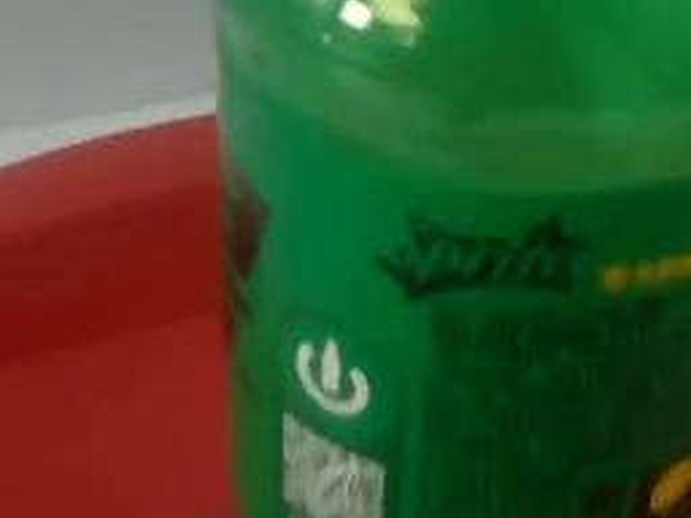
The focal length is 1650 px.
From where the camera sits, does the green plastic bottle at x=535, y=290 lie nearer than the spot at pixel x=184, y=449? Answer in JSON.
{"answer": true}
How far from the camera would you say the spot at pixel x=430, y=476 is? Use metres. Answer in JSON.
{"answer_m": 0.157}
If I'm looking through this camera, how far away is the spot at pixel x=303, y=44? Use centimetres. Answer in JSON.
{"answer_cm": 14.1}
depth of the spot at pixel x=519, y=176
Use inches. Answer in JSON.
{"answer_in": 5.3}
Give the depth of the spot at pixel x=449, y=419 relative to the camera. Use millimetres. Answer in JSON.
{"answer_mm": 152}
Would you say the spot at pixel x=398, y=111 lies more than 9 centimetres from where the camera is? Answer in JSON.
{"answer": true}
